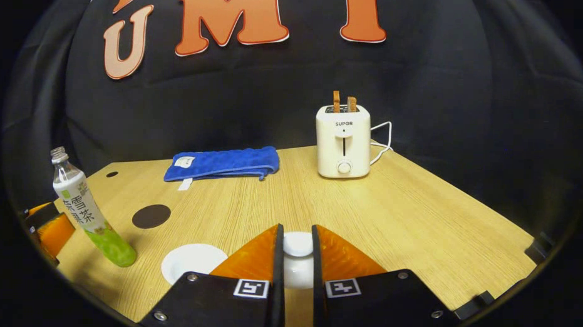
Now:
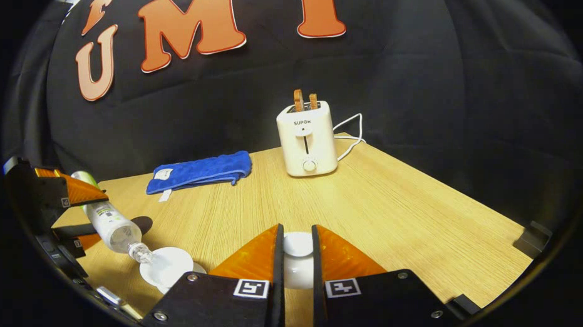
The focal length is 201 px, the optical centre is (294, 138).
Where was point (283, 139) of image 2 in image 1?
[320, 138]
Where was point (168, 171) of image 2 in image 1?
[189, 159]
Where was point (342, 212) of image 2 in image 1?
[377, 216]
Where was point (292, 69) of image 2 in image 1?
[329, 70]
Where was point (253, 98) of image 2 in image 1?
[289, 94]
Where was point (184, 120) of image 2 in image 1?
[213, 110]
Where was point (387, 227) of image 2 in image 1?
[422, 232]
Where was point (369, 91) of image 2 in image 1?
[401, 100]
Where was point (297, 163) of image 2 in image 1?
[332, 164]
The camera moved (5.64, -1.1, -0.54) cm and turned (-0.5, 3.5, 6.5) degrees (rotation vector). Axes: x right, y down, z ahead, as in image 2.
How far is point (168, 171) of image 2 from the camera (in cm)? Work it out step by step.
In image 1: (189, 159)
Lens distortion: too large to triangulate
Estimated depth: about 55.7 cm
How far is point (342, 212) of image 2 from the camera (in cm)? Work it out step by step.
In image 1: (377, 216)
Lens distortion: too large to triangulate
Estimated depth: about 30.7 cm
